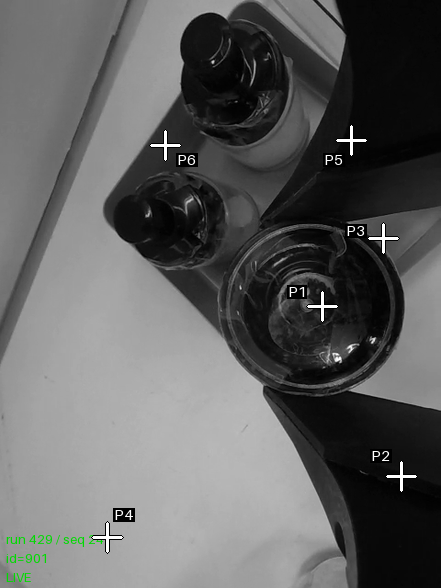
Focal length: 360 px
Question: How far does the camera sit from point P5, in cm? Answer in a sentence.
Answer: It's 6.2 cm away.

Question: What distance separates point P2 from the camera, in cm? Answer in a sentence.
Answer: It's about 7.2 cm away.

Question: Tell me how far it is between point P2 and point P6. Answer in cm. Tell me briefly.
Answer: Somewhere around 27.2 cm.

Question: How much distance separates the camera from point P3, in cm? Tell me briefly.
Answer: Roughly 27.4 cm from the viewpoint.

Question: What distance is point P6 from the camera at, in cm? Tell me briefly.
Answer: Estimated at 28.3 cm.

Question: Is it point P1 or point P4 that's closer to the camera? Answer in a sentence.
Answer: Point P1 is in front.

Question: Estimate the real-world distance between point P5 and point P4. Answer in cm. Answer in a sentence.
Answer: My estimate is 49.4 cm.

